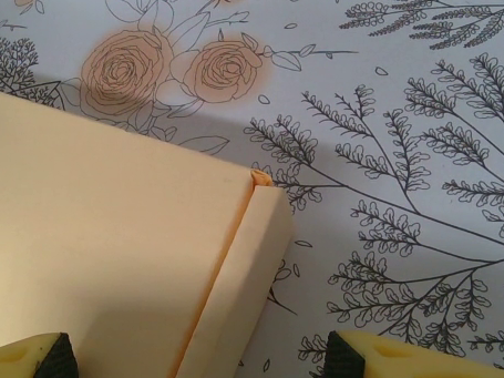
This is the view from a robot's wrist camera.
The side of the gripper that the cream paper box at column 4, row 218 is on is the left.
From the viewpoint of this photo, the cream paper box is 113 mm away.
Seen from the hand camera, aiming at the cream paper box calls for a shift up.
